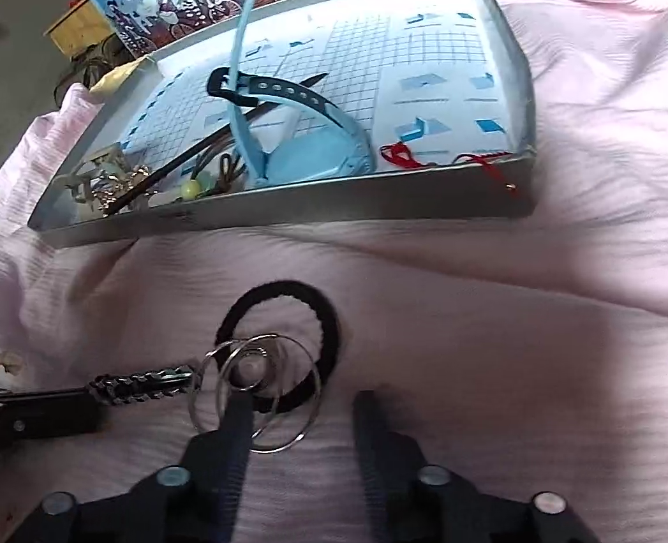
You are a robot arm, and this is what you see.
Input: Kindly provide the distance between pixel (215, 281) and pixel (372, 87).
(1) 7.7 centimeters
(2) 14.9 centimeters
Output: 2
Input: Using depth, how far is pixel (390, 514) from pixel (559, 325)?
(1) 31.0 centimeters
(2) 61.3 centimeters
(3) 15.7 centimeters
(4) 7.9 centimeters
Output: 4
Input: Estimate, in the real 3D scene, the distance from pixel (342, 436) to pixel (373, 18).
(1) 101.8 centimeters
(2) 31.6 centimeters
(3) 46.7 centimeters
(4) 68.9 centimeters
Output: 2
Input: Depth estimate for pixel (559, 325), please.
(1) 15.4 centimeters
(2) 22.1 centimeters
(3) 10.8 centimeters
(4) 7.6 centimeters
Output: 3
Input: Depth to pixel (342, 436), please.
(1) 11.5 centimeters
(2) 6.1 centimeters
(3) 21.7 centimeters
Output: 1
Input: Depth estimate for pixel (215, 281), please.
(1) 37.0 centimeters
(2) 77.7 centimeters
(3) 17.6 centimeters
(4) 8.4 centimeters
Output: 3
